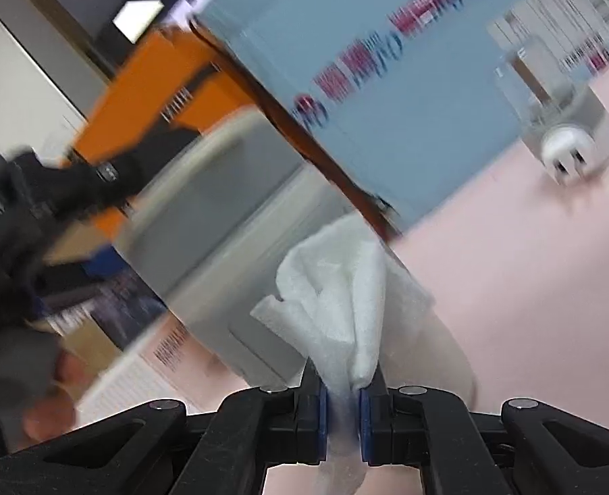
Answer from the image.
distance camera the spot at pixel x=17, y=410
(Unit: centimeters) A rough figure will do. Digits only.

18

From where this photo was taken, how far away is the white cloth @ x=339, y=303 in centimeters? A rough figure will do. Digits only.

13

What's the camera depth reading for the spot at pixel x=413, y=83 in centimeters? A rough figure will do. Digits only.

42

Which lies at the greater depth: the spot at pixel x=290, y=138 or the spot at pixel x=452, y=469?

spot at pixel x=290, y=138

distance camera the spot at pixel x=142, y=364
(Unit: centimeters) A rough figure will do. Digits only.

53

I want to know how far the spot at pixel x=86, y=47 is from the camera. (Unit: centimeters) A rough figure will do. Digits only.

227

